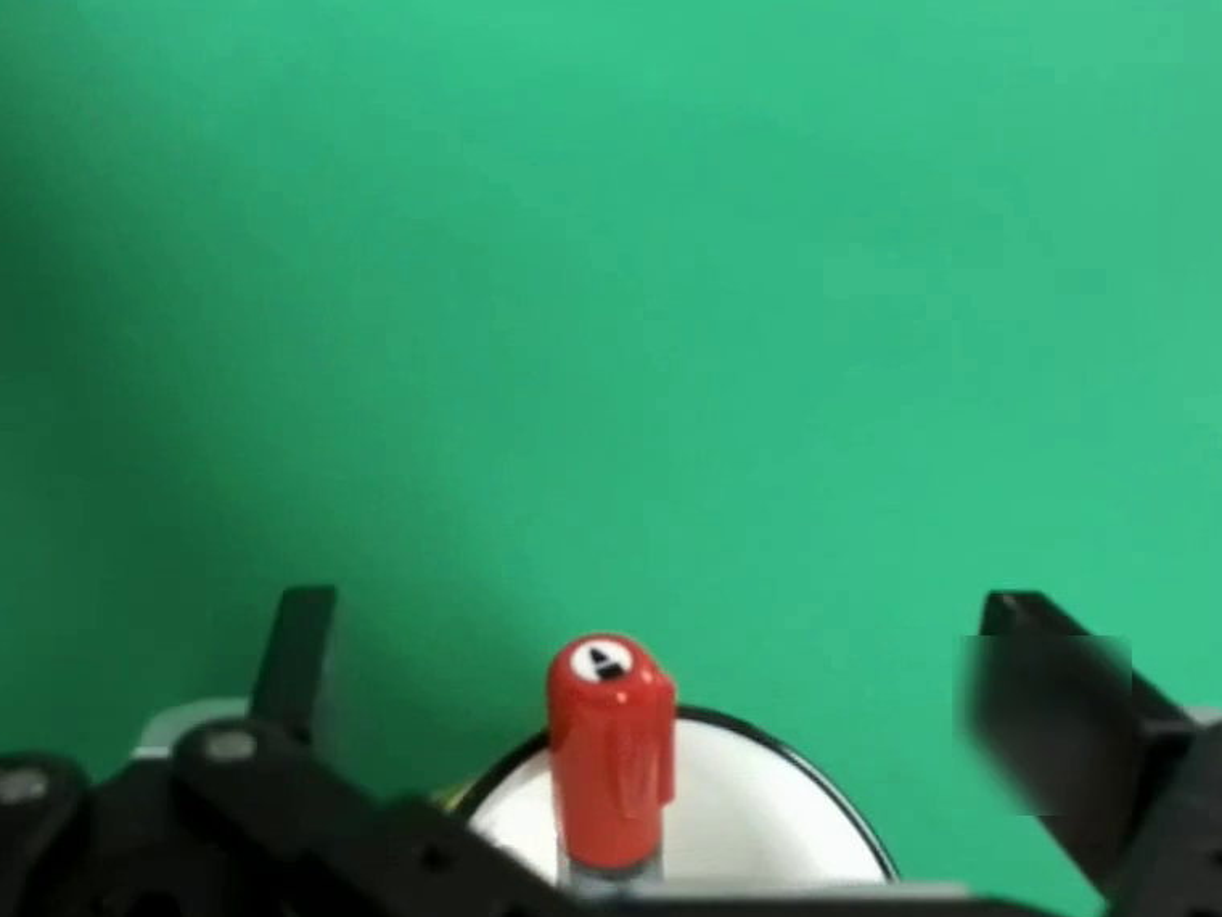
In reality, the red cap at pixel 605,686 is 1.8 centimetres wide.
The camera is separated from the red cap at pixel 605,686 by 16.6 centimetres.
